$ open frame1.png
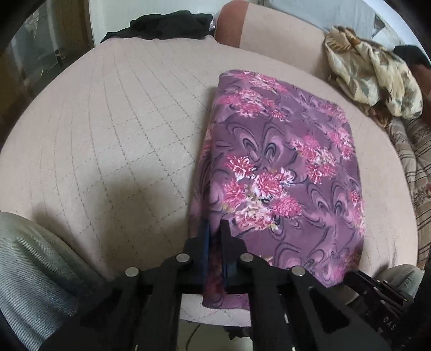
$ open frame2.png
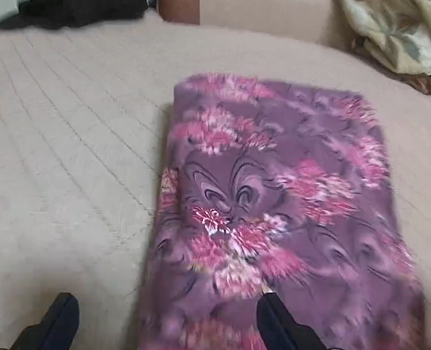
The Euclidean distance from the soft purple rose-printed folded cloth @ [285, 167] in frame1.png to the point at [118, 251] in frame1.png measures 18 centimeters.
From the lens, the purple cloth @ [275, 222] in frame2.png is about 19 centimeters away.
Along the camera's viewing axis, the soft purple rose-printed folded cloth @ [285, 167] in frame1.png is 14 centimeters out.
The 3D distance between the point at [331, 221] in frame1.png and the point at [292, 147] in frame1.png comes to 8 centimeters.
